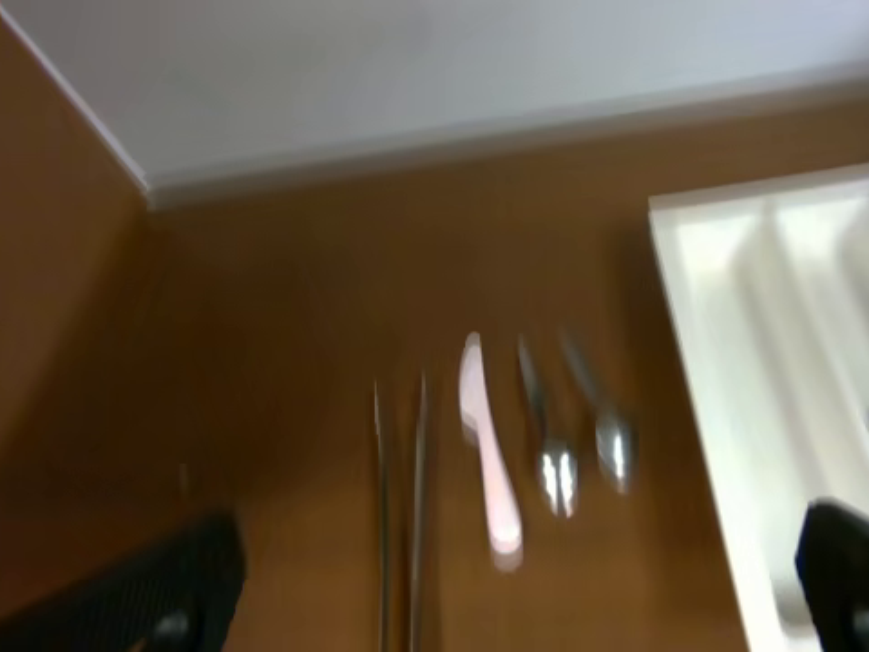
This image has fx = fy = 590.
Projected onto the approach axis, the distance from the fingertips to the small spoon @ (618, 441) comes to 0.265 meters.
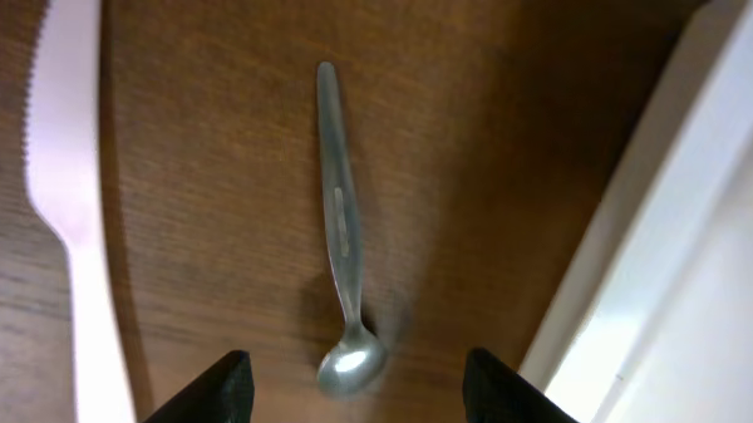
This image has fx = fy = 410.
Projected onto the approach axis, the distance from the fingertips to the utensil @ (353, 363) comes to 0.053 meters.
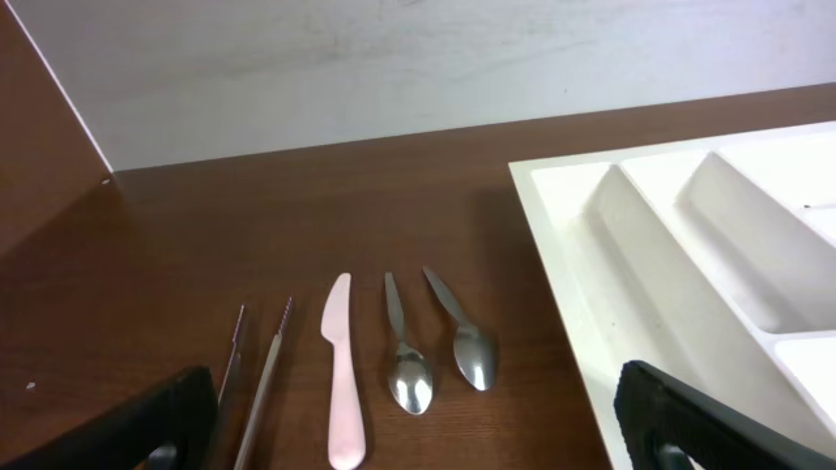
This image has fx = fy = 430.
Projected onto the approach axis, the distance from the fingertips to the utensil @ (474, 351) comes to 0.146 meters.
